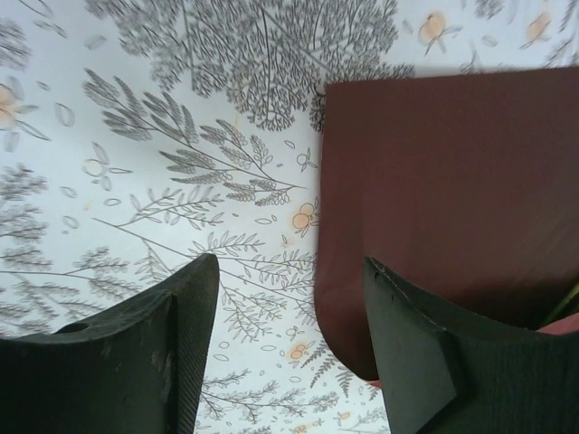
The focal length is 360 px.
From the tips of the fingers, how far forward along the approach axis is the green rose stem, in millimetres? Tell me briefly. 82 mm.
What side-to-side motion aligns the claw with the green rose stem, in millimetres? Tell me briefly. My estimate is 271 mm to the right.
